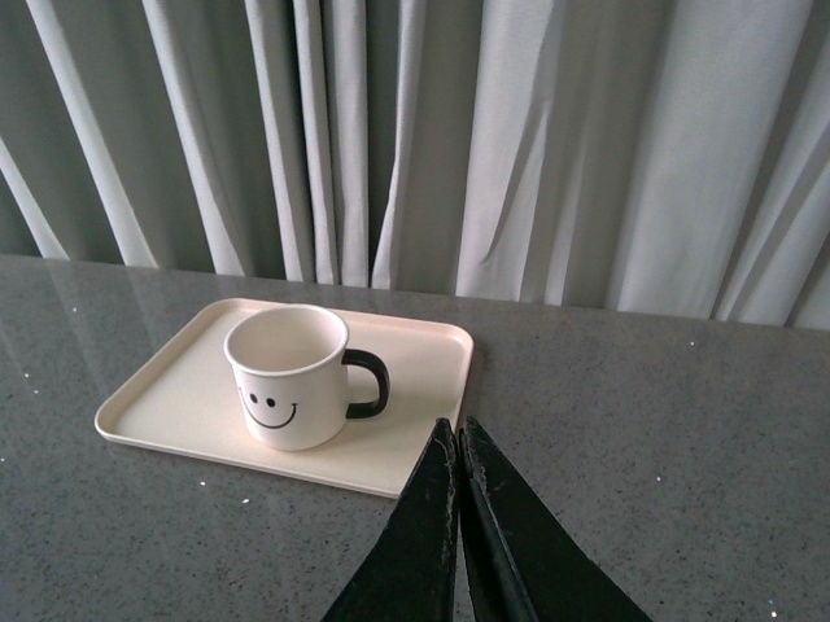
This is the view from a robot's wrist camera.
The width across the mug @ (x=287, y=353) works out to 10.1cm.
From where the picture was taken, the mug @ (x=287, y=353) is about 44.9cm away.
